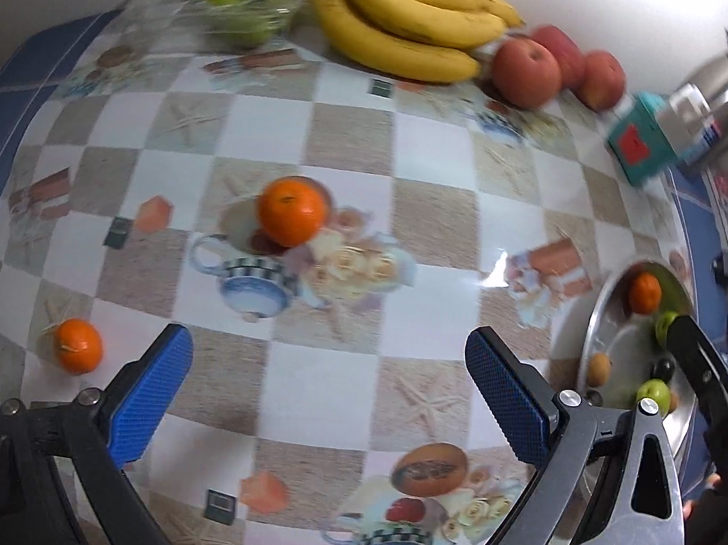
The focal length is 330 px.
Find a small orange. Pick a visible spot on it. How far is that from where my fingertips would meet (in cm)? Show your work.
Where the fingertips would meet: pixel (325, 315), depth ≈ 13.1 cm
Small orange: pixel (292, 207), depth ≈ 18.6 cm
Forward = object depth − fingertip depth = 18.6 − 13.1 = 5.5 cm
Right of the fingertips ≈ -1.9 cm
Down from the fingertips ≈ -4.8 cm
Total distance = √(forward² + right² + down²) = √(5.5² + (-1.9)² + (-4.8)²) = 7.5 cm
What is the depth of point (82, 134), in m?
0.235
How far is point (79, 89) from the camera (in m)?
0.261
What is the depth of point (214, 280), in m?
0.200
